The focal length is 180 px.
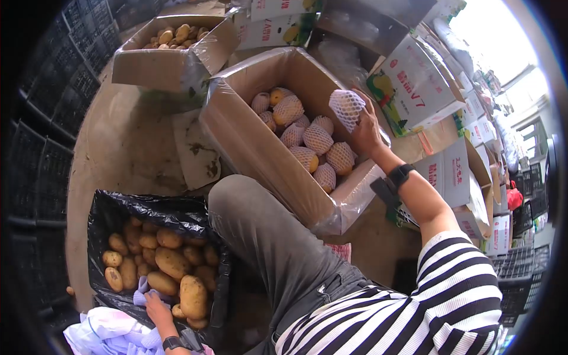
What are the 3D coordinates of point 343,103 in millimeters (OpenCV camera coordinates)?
(132, -165, 366)

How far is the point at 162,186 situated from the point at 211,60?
21.57 inches

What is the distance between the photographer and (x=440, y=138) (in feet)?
3.51

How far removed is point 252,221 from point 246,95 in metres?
0.45

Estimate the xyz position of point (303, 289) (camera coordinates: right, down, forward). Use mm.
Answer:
(43, 245, 345)

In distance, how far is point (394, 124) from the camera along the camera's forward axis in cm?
92.2

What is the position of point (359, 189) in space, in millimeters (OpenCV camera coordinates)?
(189, 29, 431)

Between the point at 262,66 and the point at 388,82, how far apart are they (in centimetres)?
81.4

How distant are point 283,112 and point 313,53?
748 mm

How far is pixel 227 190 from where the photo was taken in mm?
329

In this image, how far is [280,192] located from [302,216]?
79mm

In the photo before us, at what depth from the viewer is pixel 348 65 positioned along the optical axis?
97.3 cm

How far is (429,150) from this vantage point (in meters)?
1.01

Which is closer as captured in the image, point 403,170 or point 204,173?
point 403,170

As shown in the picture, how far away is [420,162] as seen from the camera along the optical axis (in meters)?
0.70

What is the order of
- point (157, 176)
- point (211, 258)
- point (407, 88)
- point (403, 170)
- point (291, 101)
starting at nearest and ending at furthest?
point (403, 170) → point (211, 258) → point (291, 101) → point (157, 176) → point (407, 88)

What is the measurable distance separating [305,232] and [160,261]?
1.333 ft

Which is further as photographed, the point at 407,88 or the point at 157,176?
the point at 407,88

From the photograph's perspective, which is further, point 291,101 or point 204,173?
point 204,173

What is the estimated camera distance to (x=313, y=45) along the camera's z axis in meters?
0.97

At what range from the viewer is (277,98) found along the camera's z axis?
60.5 centimetres

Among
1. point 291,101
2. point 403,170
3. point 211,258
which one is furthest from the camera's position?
point 291,101

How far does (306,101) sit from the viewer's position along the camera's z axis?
3.318ft
